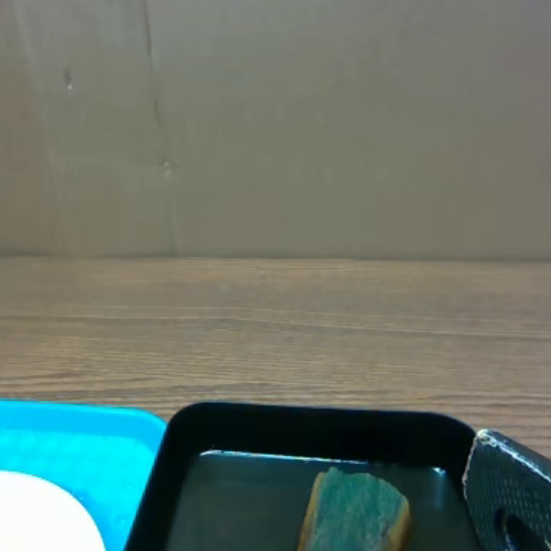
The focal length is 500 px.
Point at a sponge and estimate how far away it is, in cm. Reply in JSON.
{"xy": [358, 513], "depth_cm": 25.7}
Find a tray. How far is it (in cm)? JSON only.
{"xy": [83, 446], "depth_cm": 35.1}
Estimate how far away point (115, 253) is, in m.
0.678
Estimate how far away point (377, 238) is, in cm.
61.3
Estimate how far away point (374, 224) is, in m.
0.606
